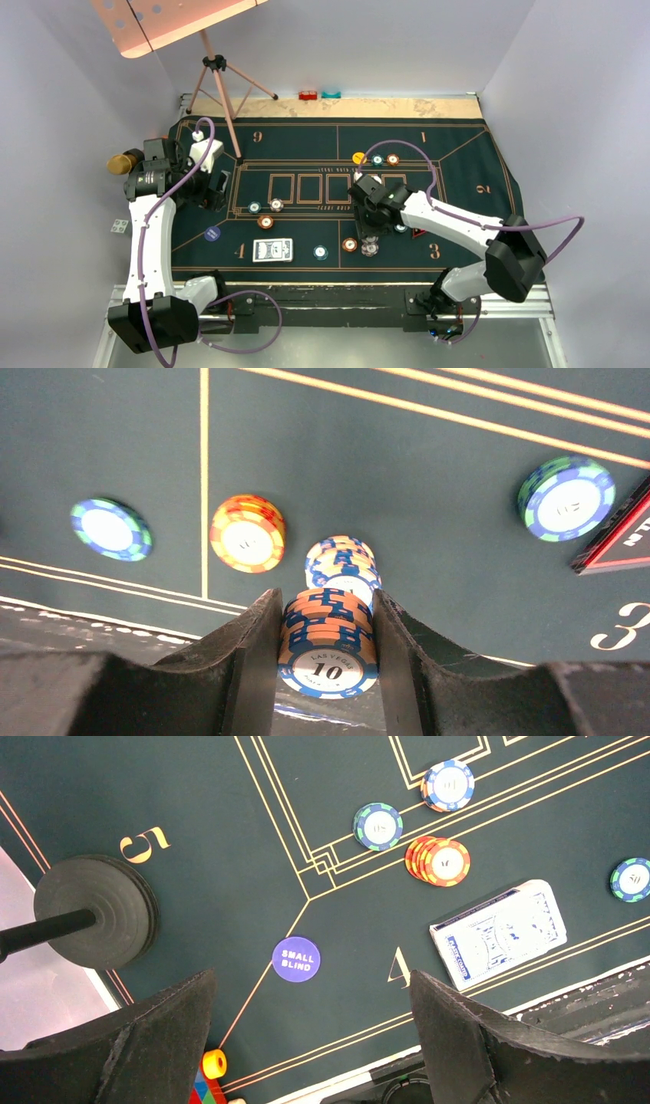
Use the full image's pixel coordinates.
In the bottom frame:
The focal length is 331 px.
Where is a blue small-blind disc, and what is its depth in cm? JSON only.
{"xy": [296, 958], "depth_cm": 32.6}
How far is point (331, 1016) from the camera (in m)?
0.344
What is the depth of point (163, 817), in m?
0.297
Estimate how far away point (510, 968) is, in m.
0.334
